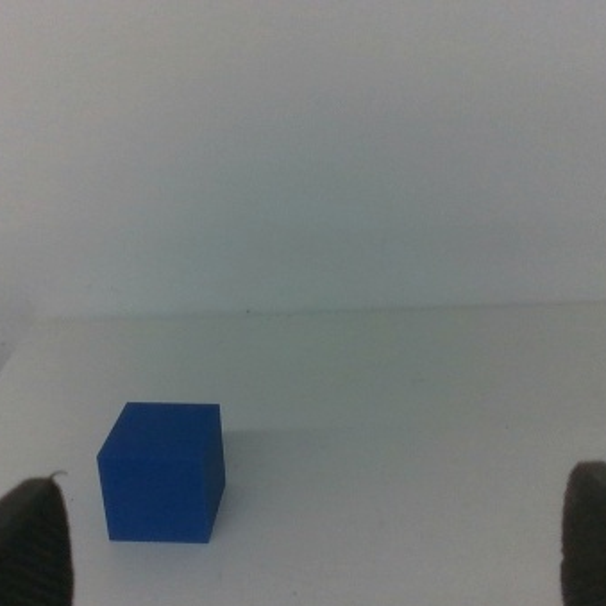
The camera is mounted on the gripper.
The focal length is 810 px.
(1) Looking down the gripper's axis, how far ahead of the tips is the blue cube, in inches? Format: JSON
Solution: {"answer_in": 9.1}
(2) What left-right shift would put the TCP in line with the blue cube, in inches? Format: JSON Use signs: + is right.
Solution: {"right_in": -2.6}
